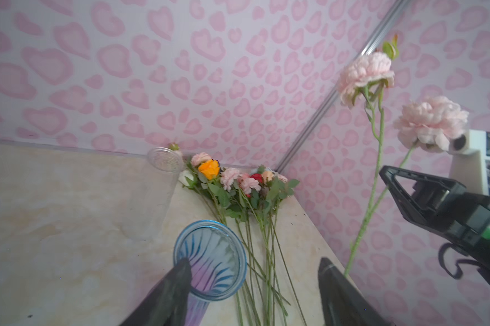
Looking at the image, is the pale pink flower at (431, 122) situated on the gripper's left or right? right
Where is the vase at (207, 243) left-right relative to the gripper fingers, and how far, in cm? Use signs: + is right. -6.6
Find the distance between the vase at (207, 243) and the camera. Use cm. 27.9
From this vantage point, how far off is the pale pink flower at (431, 122), in cm? 24.3
